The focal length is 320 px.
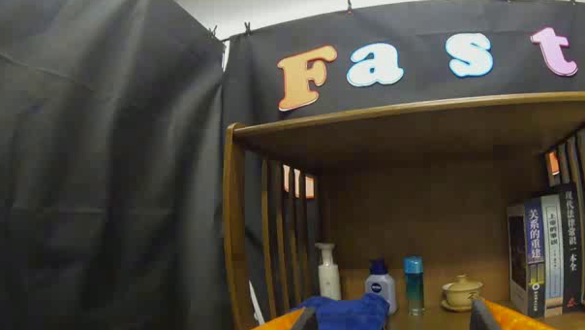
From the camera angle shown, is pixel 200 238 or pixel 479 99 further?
pixel 200 238

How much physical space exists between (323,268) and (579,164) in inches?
22.54

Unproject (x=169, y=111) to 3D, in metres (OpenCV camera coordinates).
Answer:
(-0.524, -0.249, 1.227)

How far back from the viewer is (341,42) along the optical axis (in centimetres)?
139.2

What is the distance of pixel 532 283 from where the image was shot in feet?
1.271

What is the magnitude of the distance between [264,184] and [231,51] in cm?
137.6

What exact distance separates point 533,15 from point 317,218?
4.508 feet

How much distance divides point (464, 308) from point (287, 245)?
390 mm

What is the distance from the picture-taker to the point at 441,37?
1160mm

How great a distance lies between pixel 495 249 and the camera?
575mm

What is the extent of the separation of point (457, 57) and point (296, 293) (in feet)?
3.780

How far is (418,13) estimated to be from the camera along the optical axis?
124.9cm

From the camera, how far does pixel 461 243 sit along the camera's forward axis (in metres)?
0.615

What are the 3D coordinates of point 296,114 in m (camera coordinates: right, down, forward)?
(0.012, -0.254, 1.386)

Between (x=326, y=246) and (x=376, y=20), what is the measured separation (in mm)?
1236

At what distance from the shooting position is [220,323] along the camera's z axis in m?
1.107

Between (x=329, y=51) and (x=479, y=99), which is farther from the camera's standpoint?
(x=329, y=51)

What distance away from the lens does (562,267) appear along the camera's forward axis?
36.3 cm

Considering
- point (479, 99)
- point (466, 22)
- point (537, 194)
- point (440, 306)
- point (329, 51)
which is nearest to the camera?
point (479, 99)

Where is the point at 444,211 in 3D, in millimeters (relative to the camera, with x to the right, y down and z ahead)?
(338, 120, 649)

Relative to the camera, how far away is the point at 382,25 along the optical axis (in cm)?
131.8

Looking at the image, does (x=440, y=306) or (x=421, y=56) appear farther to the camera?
(x=421, y=56)

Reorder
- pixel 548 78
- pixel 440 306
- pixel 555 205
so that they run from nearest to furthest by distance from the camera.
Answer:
pixel 555 205, pixel 440 306, pixel 548 78
